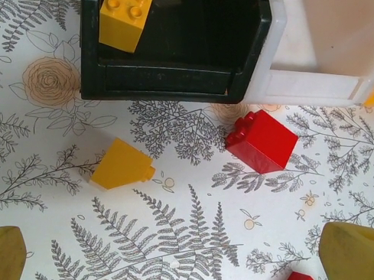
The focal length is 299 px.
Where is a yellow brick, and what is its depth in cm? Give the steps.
Location: (122, 165)
Edge pixels: (103, 157), (141, 181)
Span in the image = √((141 − 103)² + (181 − 157)²) = 45 px
Real span ≈ 2.9 cm
Distance = focal length × real span / span in the image = 299 × 2.9 / 45 = 19.3 cm
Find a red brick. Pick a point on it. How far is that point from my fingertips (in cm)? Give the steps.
Where the fingertips would meet: pixel (171, 238), depth ≈ 9.4 cm
Red brick: pixel (262, 141), depth ≈ 22.4 cm
Forward = object depth − fingertip depth = 22.4 − 9.4 = 13.0 cm
Right of the fingertips ≈ 7.1 cm
Down from the fingertips ≈ -2.5 cm
Total distance = √(forward² + right² + down²) = √(13.0² + 7.1² + (-2.5)²) = 15.0 cm
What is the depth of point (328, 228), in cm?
9.0
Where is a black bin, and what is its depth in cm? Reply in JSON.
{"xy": [171, 82], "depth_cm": 20.8}
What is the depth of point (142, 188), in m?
0.221
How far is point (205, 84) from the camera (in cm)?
21.5
